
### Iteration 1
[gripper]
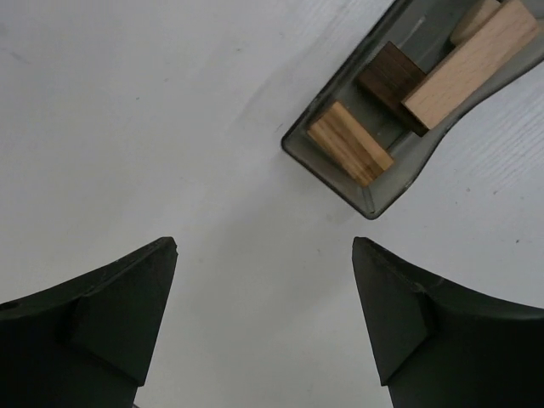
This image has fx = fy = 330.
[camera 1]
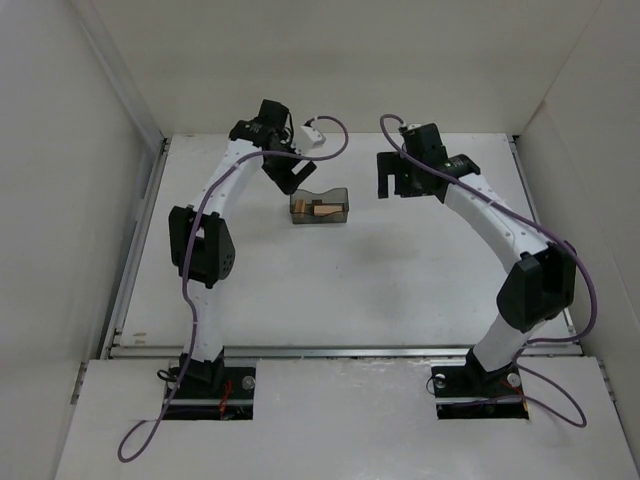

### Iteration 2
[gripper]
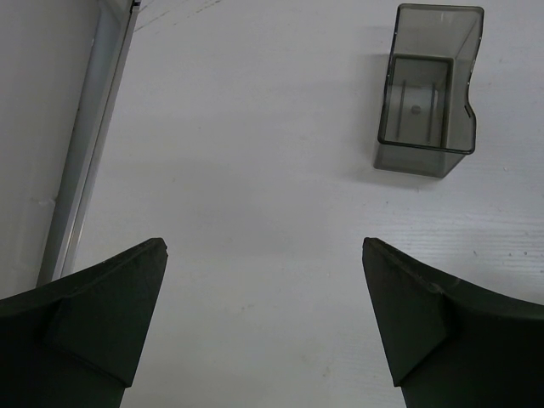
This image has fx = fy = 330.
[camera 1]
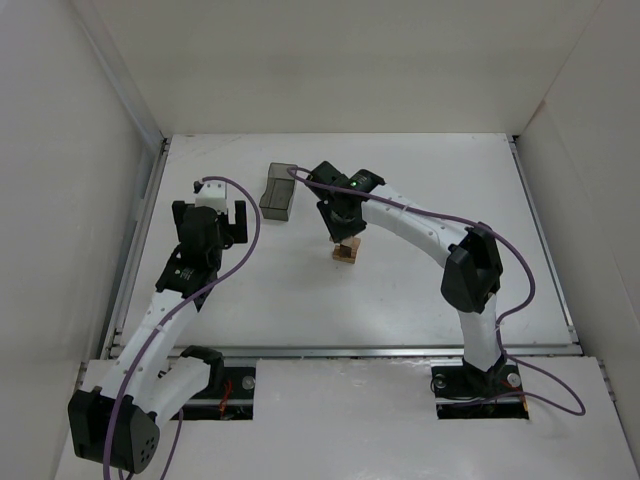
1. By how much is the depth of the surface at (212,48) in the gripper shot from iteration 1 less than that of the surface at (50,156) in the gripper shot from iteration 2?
19.6cm
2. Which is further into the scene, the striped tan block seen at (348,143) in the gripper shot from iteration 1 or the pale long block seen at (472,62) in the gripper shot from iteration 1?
the striped tan block
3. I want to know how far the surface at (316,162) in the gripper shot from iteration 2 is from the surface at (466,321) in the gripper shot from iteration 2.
30.2cm
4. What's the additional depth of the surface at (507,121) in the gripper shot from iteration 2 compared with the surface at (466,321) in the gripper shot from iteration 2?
27.6cm
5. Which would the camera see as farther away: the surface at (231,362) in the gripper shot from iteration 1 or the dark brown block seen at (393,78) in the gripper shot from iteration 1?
the surface at (231,362) in the gripper shot from iteration 1
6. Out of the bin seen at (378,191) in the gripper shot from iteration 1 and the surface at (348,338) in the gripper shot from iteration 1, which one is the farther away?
the surface at (348,338) in the gripper shot from iteration 1
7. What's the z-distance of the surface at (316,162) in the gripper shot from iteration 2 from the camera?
36.2cm
